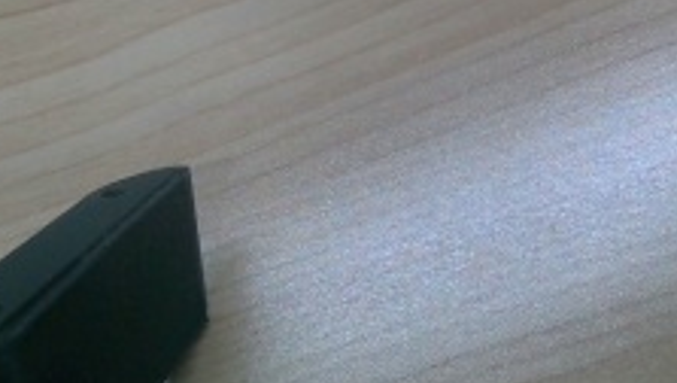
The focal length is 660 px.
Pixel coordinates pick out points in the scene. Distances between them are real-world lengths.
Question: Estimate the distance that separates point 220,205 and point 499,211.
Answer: 58 millimeters

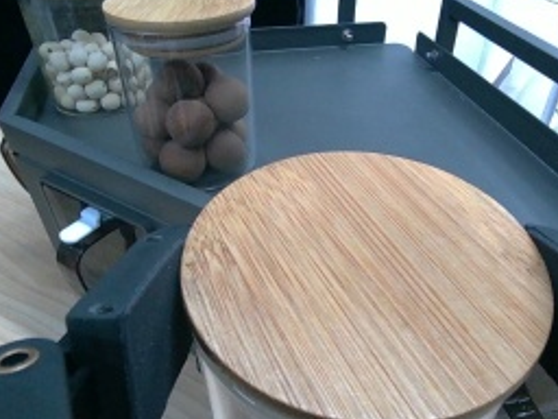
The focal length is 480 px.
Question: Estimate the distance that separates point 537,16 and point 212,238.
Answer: 3571 millimeters

